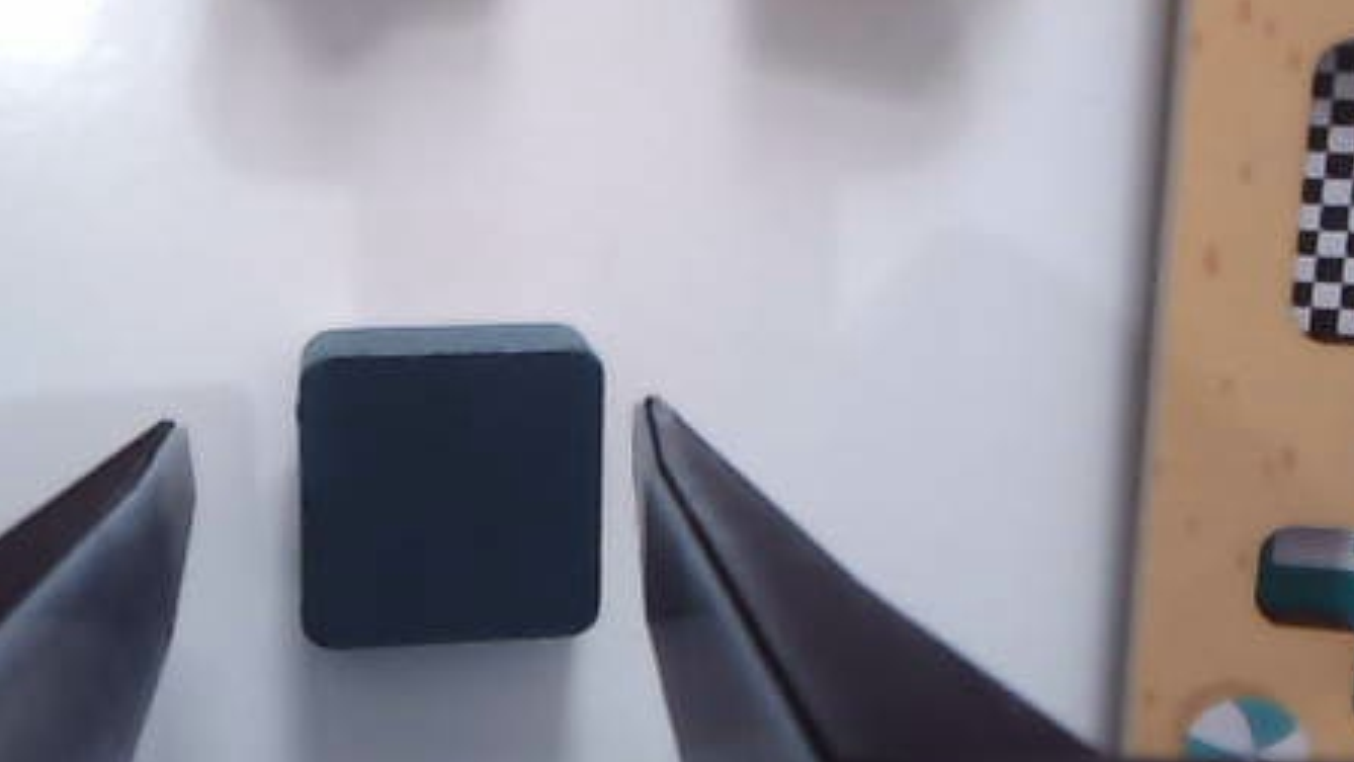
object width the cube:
3 centimeters
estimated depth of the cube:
15 centimeters
